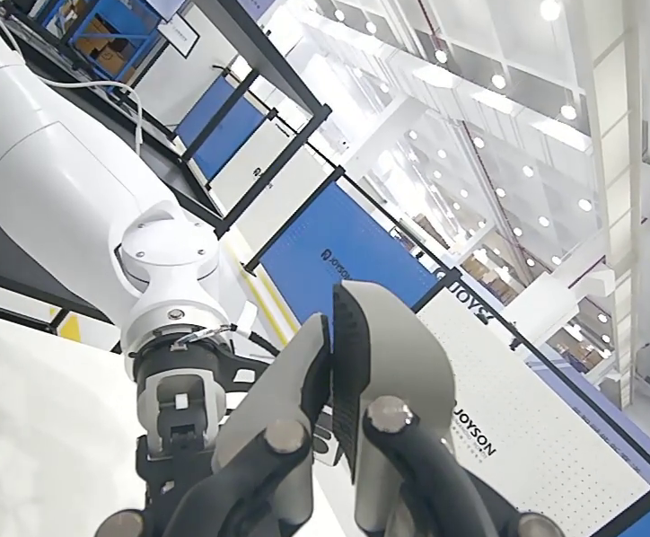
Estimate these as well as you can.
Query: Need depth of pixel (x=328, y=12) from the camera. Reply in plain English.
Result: Seen from the camera, pixel (x=328, y=12) lies at a depth of 465 centimetres.
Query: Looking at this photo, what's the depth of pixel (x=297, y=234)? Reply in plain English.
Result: From where the picture was taken, pixel (x=297, y=234) is about 225 centimetres away.
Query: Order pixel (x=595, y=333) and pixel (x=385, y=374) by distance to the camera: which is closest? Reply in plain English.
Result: Of pixel (x=385, y=374) and pixel (x=595, y=333), the one nearer the lens is pixel (x=385, y=374).
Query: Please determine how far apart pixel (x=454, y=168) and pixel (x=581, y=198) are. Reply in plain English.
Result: The real-world distance between pixel (x=454, y=168) and pixel (x=581, y=198) is approximately 142 centimetres.
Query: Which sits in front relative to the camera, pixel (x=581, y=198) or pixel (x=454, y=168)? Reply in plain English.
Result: Of the two, pixel (x=581, y=198) and pixel (x=454, y=168), the one nearest the camera is pixel (x=581, y=198).
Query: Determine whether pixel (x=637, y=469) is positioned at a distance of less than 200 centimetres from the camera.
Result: yes
